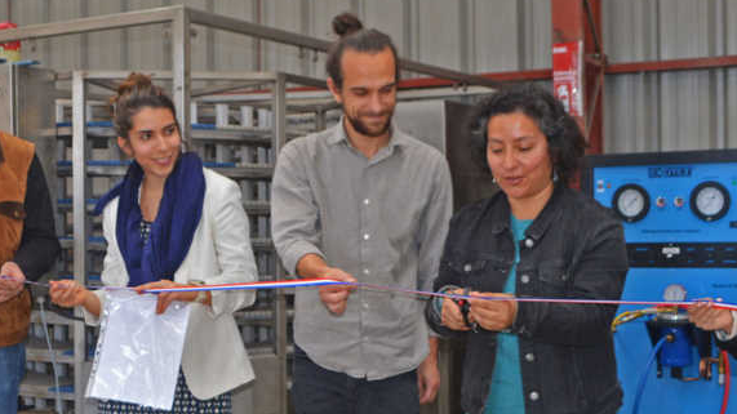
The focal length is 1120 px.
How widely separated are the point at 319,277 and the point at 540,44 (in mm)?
5200

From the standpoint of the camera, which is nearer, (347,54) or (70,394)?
(347,54)

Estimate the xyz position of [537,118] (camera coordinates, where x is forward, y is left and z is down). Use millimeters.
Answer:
(2626, -388, -203)

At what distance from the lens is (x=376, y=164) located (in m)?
3.04

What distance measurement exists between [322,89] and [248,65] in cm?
358

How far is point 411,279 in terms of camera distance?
3054mm

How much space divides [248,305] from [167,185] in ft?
1.38

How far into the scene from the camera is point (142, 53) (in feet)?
30.8

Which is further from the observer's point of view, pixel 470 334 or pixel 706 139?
pixel 706 139

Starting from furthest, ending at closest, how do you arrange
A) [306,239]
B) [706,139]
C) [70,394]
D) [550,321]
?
1. [706,139]
2. [70,394]
3. [306,239]
4. [550,321]

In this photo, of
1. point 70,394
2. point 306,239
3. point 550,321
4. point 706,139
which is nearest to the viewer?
point 550,321

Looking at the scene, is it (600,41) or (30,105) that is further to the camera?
(600,41)

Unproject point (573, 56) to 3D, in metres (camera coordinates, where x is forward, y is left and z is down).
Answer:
(7.01, -1.25, -0.92)

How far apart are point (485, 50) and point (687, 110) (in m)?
1.43

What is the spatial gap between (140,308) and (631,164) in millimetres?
2800

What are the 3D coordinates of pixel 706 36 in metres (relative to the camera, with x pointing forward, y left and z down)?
(7.27, -2.12, -1.06)

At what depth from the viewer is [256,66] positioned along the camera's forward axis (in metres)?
8.79

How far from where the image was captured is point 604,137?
7504 mm

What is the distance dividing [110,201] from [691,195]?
2.76 meters

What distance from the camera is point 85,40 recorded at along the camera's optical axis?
30.9 feet

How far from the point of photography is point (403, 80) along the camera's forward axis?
26.2 feet

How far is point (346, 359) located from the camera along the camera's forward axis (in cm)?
291

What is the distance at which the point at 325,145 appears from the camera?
309 cm
